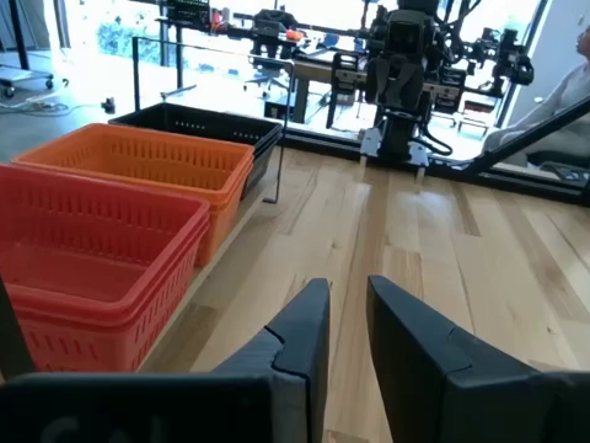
Measured from the camera, the point at (92, 358) is 19.0 cm away.
From the viewpoint of this photo, the point at (289, 341) is 6.8 cm away.
Comparing the point at (94, 250) with the point at (489, 277), the object at greater depth is the point at (489, 277).
In camera coordinates, the point at (403, 187) has a depth of 69.2 cm.
